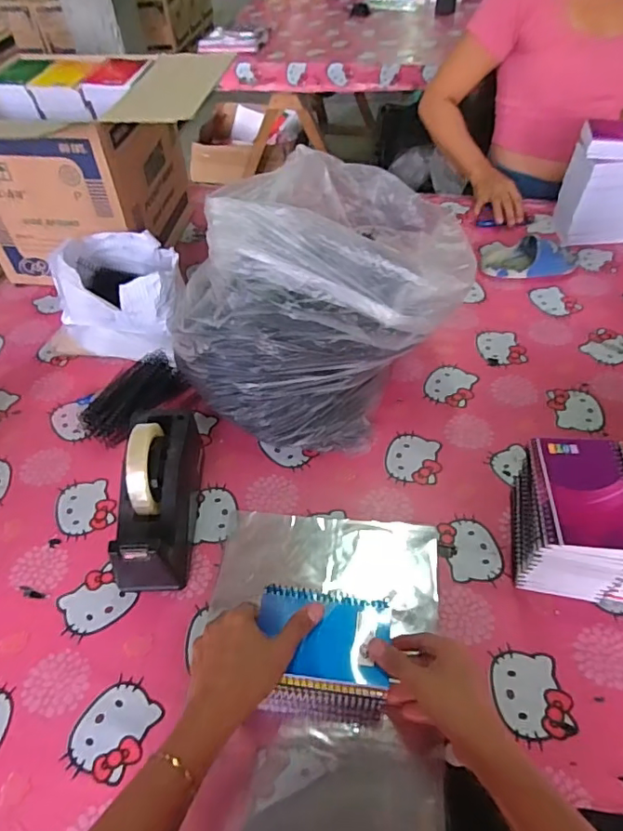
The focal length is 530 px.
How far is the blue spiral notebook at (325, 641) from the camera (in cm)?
51.8
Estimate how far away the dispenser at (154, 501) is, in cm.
62.8
